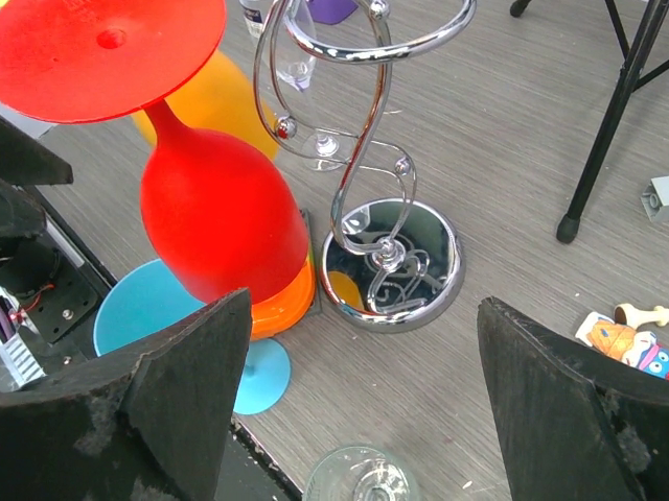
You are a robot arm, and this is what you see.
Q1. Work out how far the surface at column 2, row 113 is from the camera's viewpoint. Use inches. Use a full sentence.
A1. The z-distance from the camera to the surface at column 2, row 113 is 28.7 inches.

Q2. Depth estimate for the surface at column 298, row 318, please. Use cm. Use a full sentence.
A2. The surface at column 298, row 318 appears at a camera distance of 43.9 centimeters.

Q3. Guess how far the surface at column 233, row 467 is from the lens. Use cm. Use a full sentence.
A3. The camera is separated from the surface at column 233, row 467 by 40.6 centimeters.

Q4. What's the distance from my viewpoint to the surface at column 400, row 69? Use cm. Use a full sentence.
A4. The surface at column 400, row 69 sits 59.9 centimeters from the camera.

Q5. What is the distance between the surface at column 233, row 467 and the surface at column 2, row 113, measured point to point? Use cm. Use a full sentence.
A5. The surface at column 233, row 467 and the surface at column 2, row 113 are 66.4 centimeters apart.

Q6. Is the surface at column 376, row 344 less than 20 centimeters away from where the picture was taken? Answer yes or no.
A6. no

